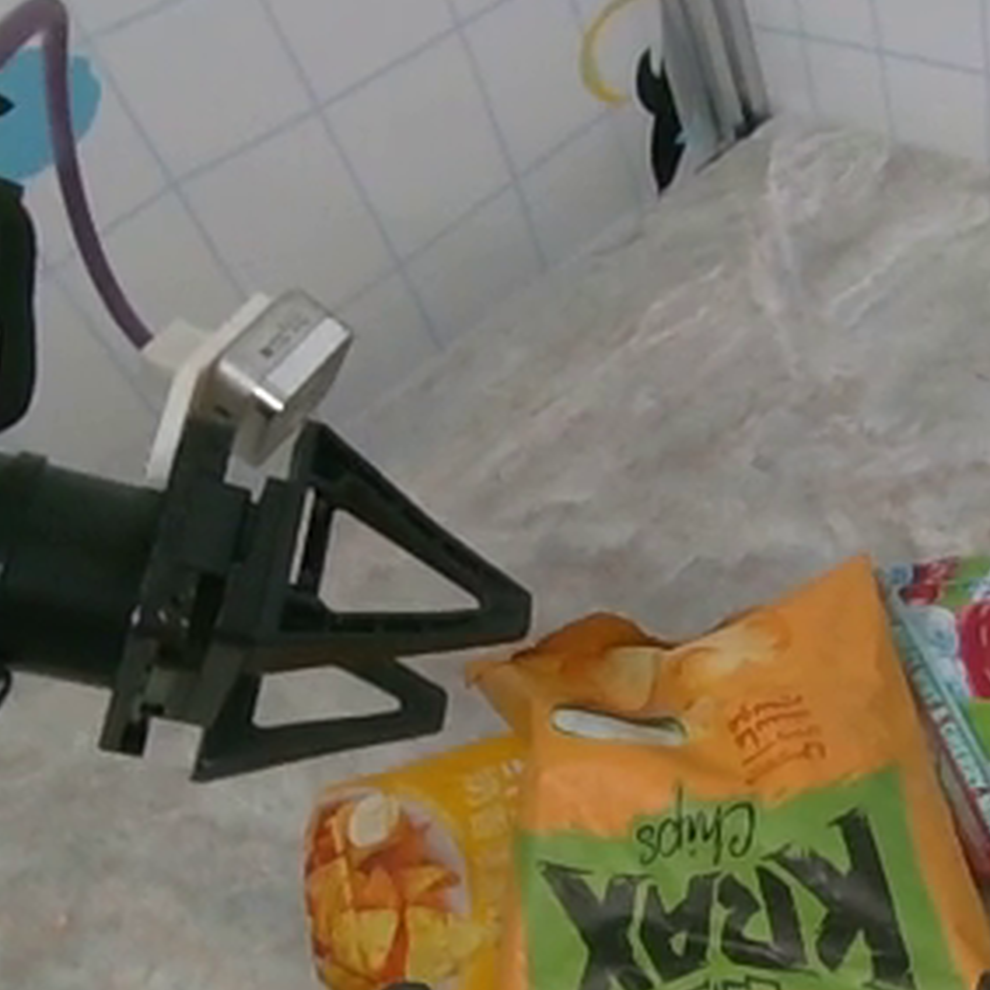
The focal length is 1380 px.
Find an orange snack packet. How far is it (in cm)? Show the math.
Position in the image: (743, 883)
Endpoints: (524, 831), (950, 815)
Apparent size = √((950 - 524)² + (831 - 815)²) = 426 px
Real size ≈ 12.5 cm
Distance = focal length × real size / apparent size = 1380 × 12.5 / 426 = 40.5 cm
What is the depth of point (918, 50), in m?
0.729
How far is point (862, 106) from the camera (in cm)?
79.1
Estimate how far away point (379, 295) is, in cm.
76.1
